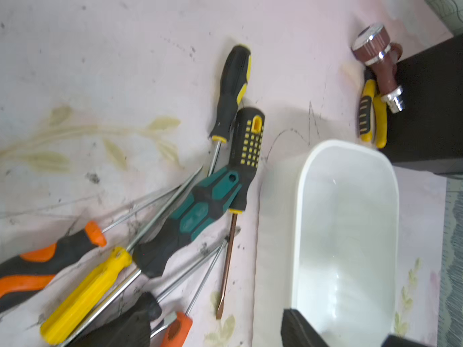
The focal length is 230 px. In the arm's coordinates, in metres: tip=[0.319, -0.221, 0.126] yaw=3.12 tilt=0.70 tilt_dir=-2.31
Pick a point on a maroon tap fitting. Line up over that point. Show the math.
Maroon tap fitting: at (377, 61)
Where the gripper would land: (161, 272)
Error right in the picture ≈ 0.288 m
Error up in the picture ≈ 0.228 m
Picture right, in the arm's axes = (cos(yaw), sin(yaw)) = (cos(3.12), sin(3.12)) = (-1.000, 0.022)
Picture up, in the arm's axes = (-sin(yaw), cos(yaw)) = (-0.022, -1.000)
Move = error right · picture right + error up · picture up = 0.288 · (-1.000, 0.022) + 0.228 · (-0.022, -1.000) = (-0.293, -0.222) m
Goal = tip + move = (0.319, -0.221) + (-0.293, -0.222) = (0.026, -0.443) m
Distance to move = √((-0.293)² + (-0.222)²) = 0.368 m
Already lined up (within 0.02 m)? 0.368 ≥ 0.02, so no
